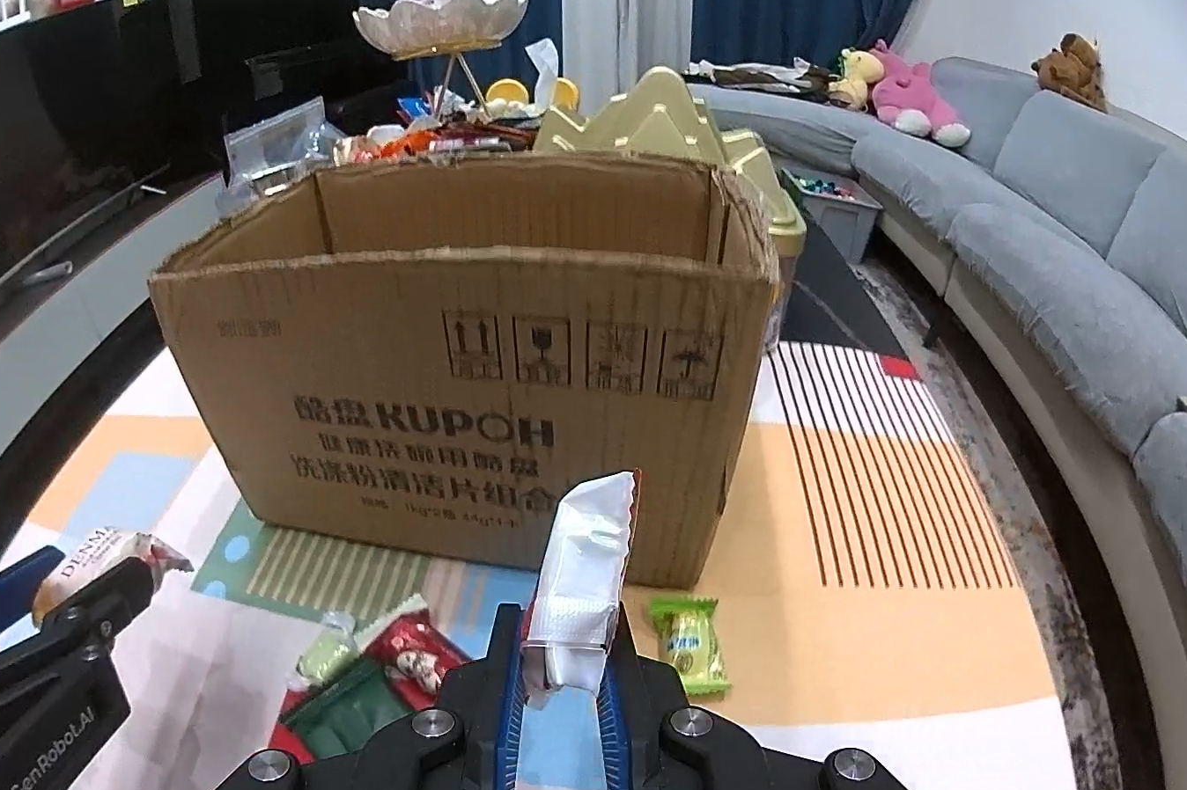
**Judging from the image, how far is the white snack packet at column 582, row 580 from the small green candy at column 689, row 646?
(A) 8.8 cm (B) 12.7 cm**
B

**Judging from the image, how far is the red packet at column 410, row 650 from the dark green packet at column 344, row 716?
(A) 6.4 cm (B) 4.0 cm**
B

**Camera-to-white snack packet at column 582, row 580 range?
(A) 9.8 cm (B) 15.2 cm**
A

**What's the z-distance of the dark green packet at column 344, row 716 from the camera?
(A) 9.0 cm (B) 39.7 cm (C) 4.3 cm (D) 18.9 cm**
D

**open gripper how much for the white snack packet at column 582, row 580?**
1.6 cm

